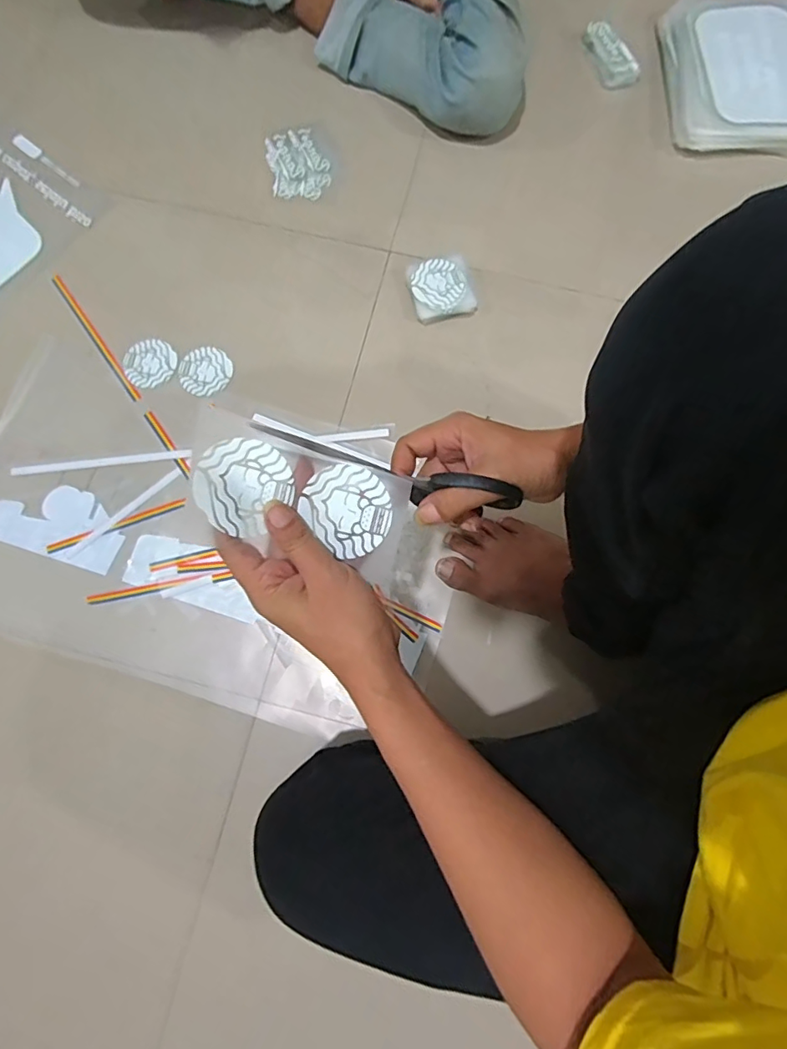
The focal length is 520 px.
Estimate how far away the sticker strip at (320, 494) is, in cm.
37.0
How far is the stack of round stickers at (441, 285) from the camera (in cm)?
68.7
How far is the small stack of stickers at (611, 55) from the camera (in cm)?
77.0
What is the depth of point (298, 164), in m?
0.741
